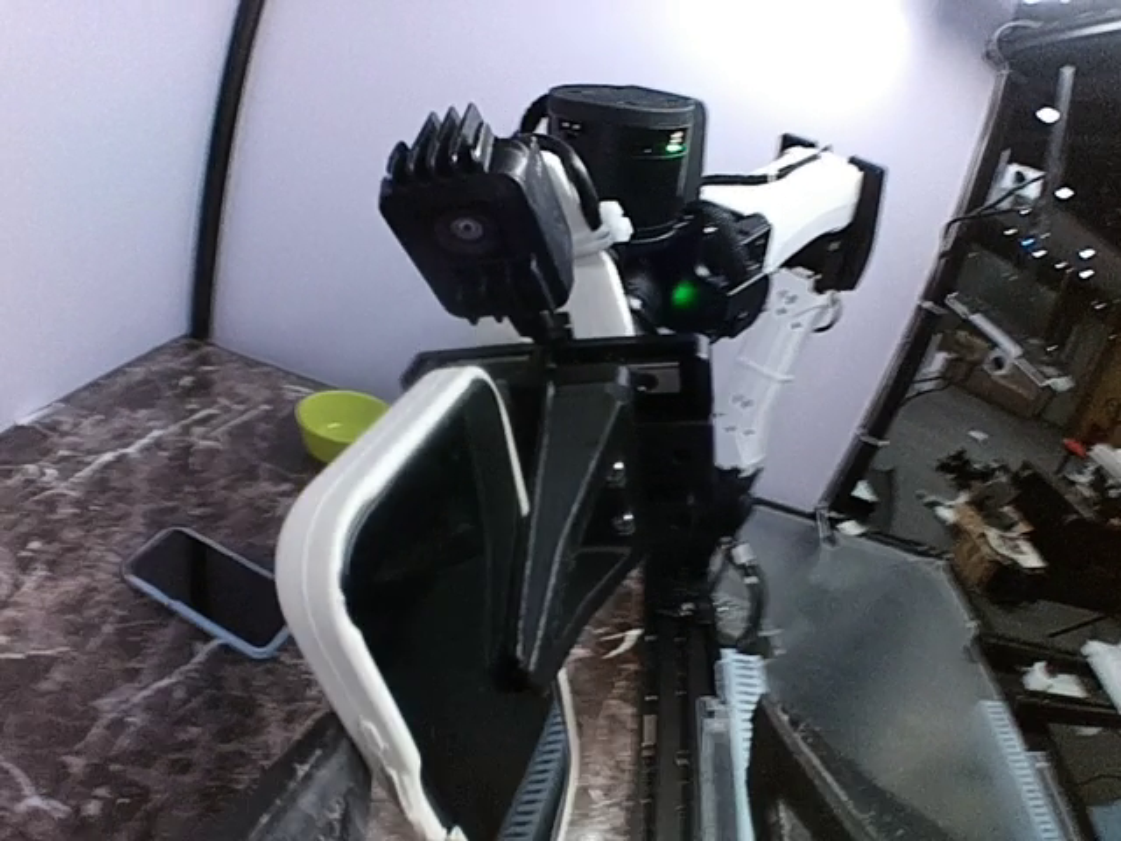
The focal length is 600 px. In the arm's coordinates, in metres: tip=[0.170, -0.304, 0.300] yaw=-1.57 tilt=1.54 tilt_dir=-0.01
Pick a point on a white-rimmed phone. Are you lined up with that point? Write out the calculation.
White-rimmed phone: at (398, 561)
Where the gripper would land, going straight down: below the image
Offset right in the image: about -0.033 m
Offset up in the image: about 0.015 m
Image right, in the arm's axes = (cos(yaw), sin(yaw)) = (cos(-1.57), sin(-1.57)) = (0.001, -1.000)
Image up, in the arm's axes = (-sin(yaw), cos(yaw)) = (1.000, 0.001)
Move = offset right * image right + offset up * image up = -0.033 * (0.001, -1.000) + 0.015 * (1.000, 0.001) = (0.015, 0.033) m
Goal = tip + move = (0.170, -0.304) + (0.015, 0.033) = (0.185, -0.271) m
Length of the move = sqrt(0.015^2 + 0.033^2) = 0.036 m
Lined up (within 0.02 m)? 0.036 >= 0.02, so no
